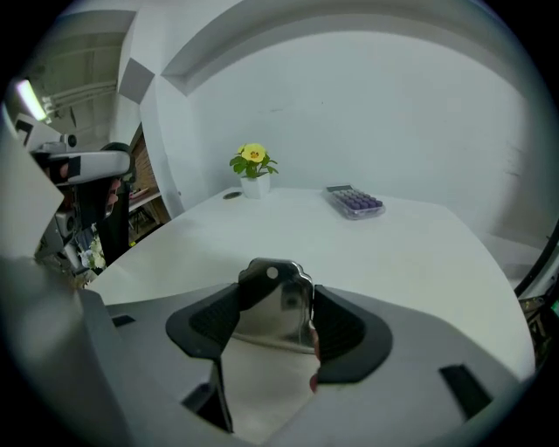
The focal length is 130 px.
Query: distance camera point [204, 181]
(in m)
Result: 0.789 m, roughly.
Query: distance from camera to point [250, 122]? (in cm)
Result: 47.9 cm from the camera.
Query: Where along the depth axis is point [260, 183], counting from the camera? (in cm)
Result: It's about 35.8 cm away.
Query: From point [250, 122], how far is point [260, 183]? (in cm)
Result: About 34.5 cm, straight-line.
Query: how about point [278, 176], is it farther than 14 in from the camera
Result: Yes
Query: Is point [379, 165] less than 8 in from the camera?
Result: No
